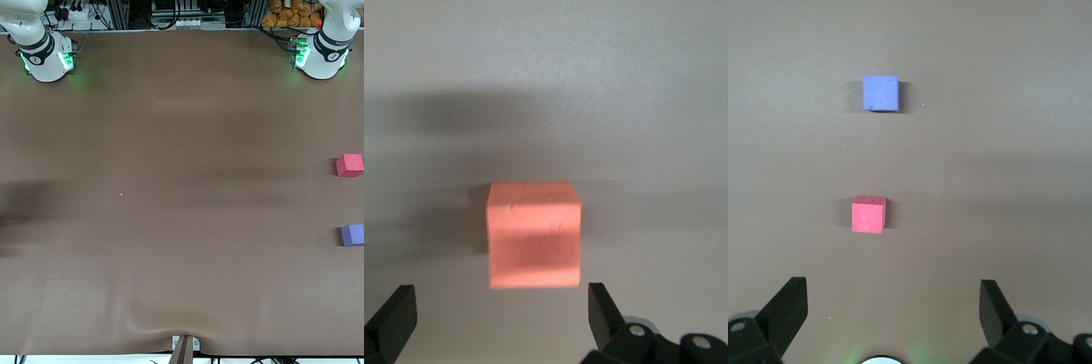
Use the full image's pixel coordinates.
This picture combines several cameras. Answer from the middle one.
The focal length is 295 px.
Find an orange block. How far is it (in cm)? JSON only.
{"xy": [534, 236], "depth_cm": 19.8}
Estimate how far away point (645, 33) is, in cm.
21.5
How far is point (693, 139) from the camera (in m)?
0.237
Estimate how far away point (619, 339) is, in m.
0.102
